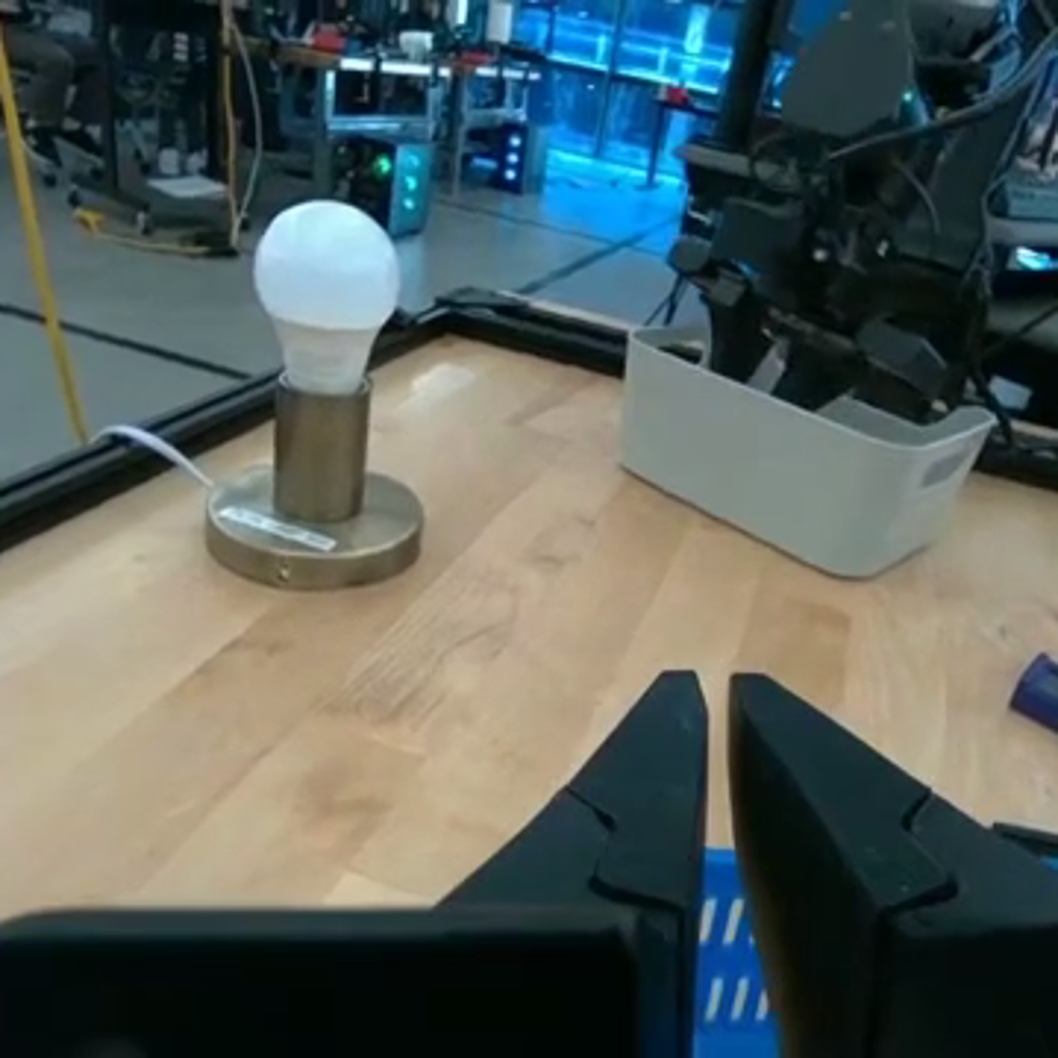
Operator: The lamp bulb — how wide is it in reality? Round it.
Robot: 5 centimetres
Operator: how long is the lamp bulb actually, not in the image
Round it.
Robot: 8 centimetres
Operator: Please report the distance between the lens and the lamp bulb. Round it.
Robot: 38 centimetres
